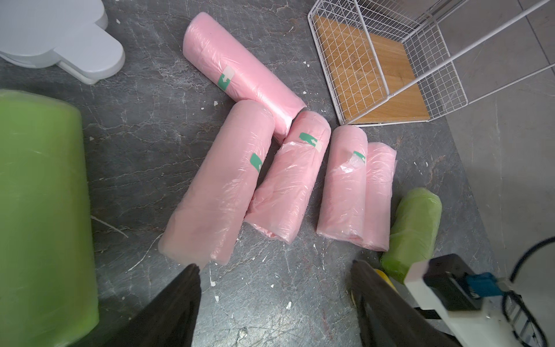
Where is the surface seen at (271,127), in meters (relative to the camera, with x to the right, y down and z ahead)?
(-0.006, -0.036, 0.195)

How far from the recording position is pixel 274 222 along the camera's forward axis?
16.6 cm

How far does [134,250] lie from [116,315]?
1.62 inches

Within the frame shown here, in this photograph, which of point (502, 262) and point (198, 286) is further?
point (502, 262)

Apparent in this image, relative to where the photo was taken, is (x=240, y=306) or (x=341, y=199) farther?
(x=341, y=199)

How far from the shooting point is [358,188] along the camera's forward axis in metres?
0.226

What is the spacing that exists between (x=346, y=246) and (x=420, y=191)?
6.22 inches

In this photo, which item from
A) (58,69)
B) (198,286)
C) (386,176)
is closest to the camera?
(198,286)

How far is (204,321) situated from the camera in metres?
0.164

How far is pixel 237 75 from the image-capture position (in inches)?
7.62

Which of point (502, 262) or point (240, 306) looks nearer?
point (240, 306)

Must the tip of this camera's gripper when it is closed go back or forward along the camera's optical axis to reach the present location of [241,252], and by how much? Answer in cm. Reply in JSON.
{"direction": "forward", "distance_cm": 9.6}

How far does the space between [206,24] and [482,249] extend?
656mm

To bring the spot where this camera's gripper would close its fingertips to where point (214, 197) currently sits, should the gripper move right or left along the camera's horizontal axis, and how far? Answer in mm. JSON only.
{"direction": "left", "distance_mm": 48}

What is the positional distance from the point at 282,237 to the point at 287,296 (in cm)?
7.9

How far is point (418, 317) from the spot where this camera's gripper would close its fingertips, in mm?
56

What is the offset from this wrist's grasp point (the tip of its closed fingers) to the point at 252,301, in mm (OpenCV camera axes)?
(-23, 70, 90)

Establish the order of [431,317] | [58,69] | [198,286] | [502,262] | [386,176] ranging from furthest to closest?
[502,262] > [386,176] > [431,317] > [58,69] > [198,286]

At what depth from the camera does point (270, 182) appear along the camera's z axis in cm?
18.5

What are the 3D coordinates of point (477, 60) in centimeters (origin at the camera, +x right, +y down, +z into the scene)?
(53.6, -26.3, 51.7)

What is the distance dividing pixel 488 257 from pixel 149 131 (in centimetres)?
68.5

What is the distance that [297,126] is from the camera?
0.216 meters

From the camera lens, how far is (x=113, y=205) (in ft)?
0.507

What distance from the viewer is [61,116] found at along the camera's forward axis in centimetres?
12.4

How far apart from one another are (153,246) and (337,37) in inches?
15.49

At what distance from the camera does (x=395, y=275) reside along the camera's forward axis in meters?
0.258

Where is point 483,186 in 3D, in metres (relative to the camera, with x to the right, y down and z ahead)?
(0.550, 0.050, 0.515)
